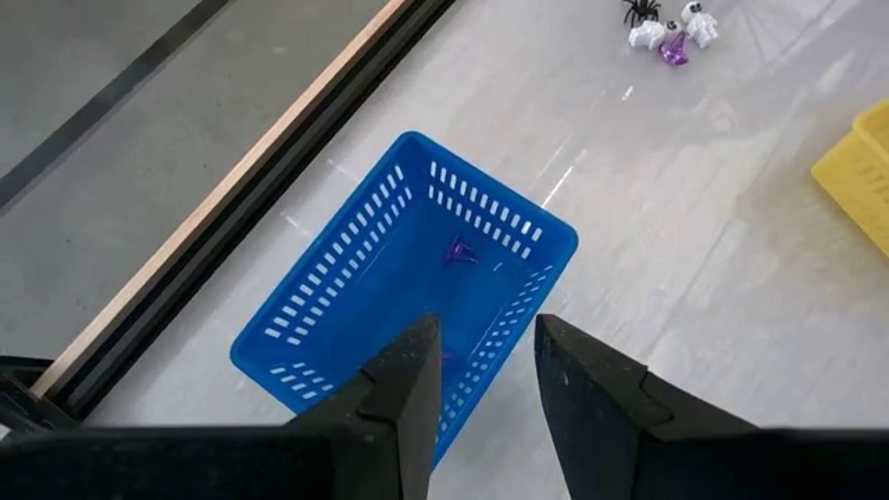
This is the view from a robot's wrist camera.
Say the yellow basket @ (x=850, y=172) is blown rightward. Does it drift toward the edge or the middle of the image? The edge.
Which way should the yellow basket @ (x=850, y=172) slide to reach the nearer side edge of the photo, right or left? Right.
